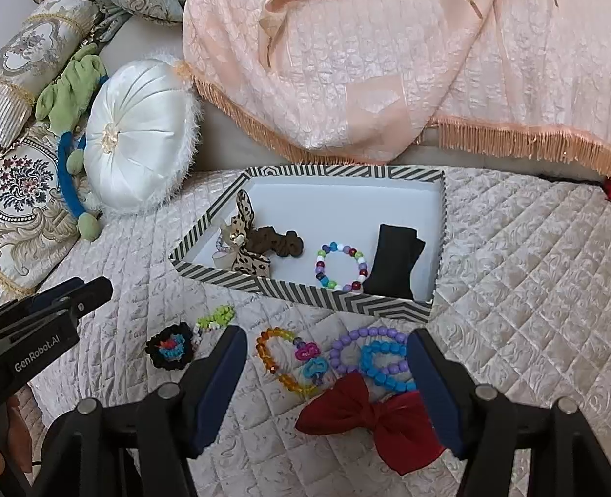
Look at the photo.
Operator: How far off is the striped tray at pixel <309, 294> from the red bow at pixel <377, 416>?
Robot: Approx. 0.137m.
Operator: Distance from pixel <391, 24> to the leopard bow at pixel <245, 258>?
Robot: Approx. 0.424m.
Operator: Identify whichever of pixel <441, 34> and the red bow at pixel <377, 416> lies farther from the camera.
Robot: Pixel <441, 34>.
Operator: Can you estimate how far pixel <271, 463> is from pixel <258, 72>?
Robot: Approx. 0.521m.
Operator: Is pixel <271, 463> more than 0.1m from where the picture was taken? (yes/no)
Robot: Yes.
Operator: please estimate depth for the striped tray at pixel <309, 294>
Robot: Approx. 0.291m.
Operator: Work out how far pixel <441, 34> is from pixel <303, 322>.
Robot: Approx. 0.438m.
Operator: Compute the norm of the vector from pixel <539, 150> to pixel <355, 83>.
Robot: Approx. 0.310m.
